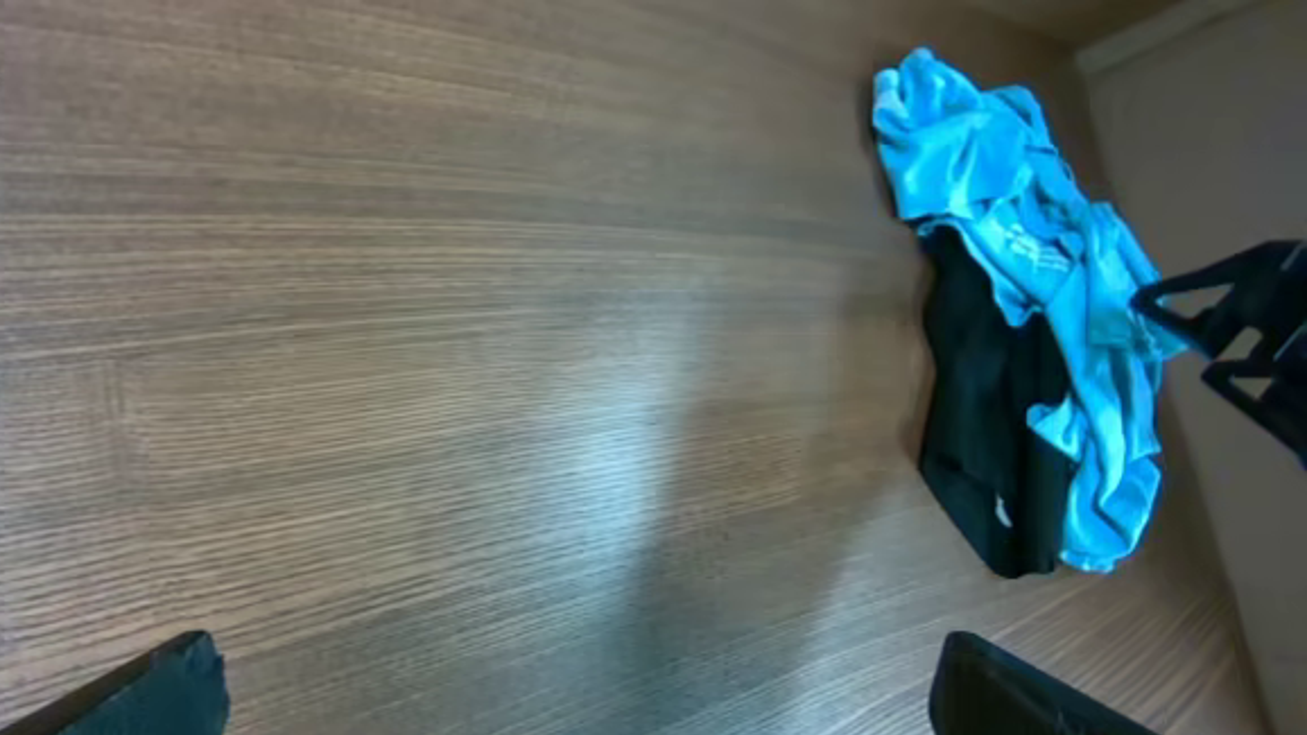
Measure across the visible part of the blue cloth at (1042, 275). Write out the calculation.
Real size ≈ 34.4 cm
Edge pixels: (941, 61), (1152, 507)
Apparent size = √((1152 − 941)² + (507 − 61)²) = 493 px
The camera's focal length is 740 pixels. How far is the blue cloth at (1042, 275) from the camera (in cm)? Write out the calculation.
Distance = focal length × real size / apparent size = 740 × 34.4 / 493 = 51.6 cm
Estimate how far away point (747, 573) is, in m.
0.37
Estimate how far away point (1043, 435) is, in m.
0.50
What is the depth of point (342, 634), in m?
0.26
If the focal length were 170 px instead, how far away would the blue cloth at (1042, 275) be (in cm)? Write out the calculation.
Distance = focal length × real size / apparent size = 170 × 34.4 / 493 = 11.9 cm
